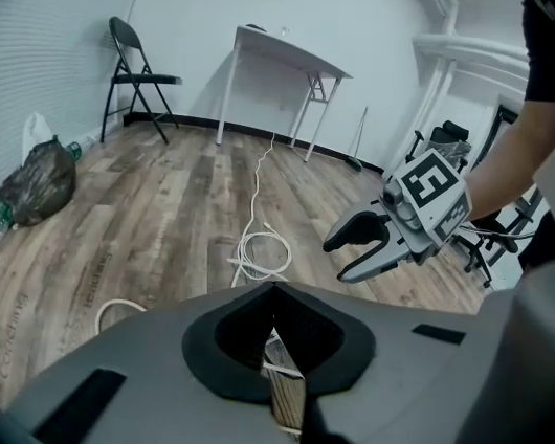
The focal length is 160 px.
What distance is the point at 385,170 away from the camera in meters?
1.987

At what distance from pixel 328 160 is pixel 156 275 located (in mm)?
1808

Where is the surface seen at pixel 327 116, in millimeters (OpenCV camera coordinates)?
(568, -1163, 1494)

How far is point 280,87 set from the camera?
1179mm

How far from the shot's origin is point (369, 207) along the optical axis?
21.8 cm

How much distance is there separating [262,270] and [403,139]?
9.983ft

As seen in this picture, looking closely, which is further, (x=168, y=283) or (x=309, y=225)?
(x=309, y=225)

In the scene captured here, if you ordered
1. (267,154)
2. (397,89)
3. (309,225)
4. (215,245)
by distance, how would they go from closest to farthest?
(215,245)
(309,225)
(267,154)
(397,89)

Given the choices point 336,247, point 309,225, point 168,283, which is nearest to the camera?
point 336,247

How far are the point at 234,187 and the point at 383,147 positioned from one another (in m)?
2.466

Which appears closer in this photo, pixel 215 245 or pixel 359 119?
pixel 215 245

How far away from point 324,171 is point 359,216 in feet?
3.848

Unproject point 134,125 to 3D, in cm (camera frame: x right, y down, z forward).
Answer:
(-122.5, -79.6, 90.1)

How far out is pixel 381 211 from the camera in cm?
20.0

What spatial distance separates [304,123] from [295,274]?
164.2 centimetres

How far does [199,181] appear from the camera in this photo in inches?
24.28

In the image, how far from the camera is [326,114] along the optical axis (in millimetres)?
1053

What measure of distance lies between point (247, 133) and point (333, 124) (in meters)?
1.003

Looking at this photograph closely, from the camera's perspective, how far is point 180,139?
901 millimetres

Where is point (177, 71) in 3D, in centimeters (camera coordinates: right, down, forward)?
(-83.6, -123.2, 82.5)

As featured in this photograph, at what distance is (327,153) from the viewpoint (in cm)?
182.9

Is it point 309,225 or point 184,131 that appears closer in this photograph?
point 309,225

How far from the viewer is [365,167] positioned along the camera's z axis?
217.0cm
